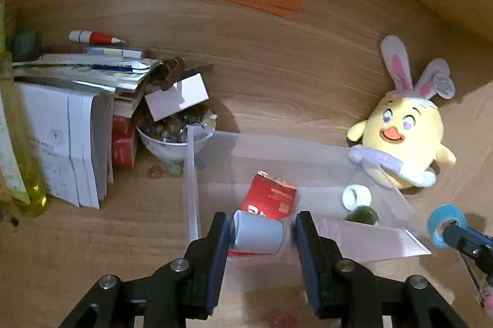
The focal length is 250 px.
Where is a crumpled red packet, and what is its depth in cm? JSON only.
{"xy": [273, 197], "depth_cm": 28.1}
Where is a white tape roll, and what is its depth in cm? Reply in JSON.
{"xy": [356, 197], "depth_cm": 32.2}
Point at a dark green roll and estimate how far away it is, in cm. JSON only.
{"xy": [362, 216], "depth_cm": 28.0}
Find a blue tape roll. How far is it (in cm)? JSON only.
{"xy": [443, 219], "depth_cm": 16.8}
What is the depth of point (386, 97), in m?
0.403
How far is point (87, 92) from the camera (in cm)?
15.8
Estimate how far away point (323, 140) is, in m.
0.477
